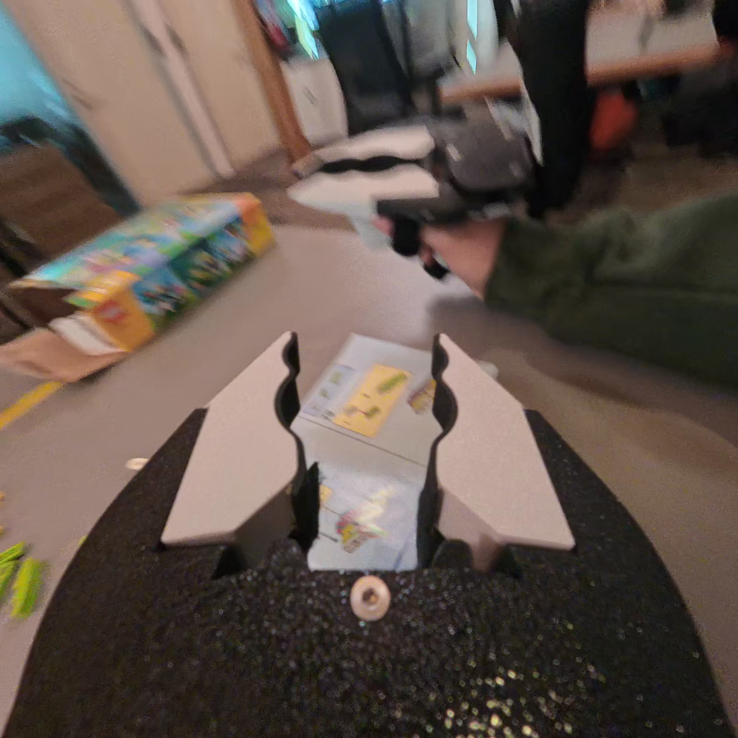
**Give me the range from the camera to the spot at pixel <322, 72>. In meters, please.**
3.42 metres from the camera.

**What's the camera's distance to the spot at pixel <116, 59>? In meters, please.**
2.92 metres, roughly.

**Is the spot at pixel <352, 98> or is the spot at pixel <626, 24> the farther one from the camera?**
It's the spot at pixel <352, 98>.

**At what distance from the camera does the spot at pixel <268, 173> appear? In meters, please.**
That's 3.51 metres.

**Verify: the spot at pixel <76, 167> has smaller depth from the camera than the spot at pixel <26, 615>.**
nope

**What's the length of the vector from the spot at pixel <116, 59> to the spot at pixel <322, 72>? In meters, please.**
About 1.86 metres apart.

